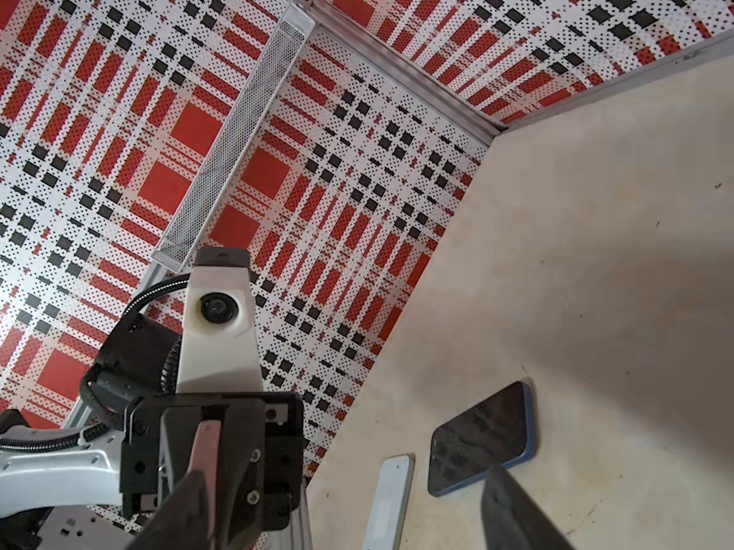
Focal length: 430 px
distance from fingertips to the phone near (x=489, y=437) = 14.3 inches.
